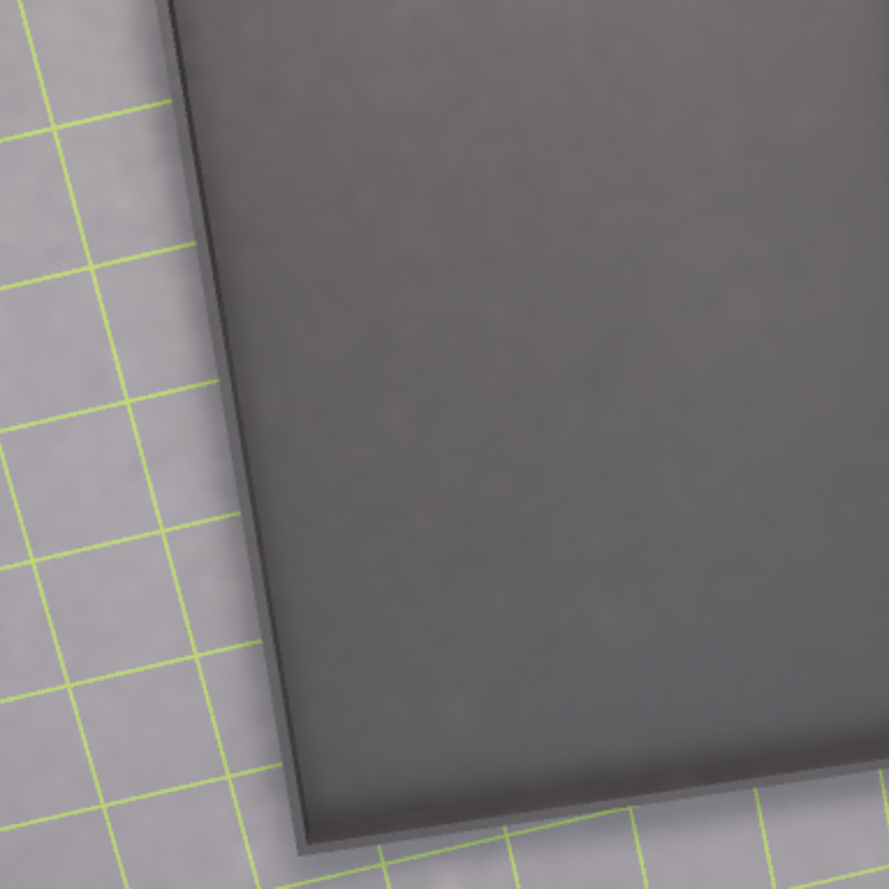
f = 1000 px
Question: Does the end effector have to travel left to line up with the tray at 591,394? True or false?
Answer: False

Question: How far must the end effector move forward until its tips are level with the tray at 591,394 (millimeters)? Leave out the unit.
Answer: 150

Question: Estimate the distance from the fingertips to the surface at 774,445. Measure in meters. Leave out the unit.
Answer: 0.177

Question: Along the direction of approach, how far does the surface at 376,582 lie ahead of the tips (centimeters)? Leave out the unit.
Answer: 14.5

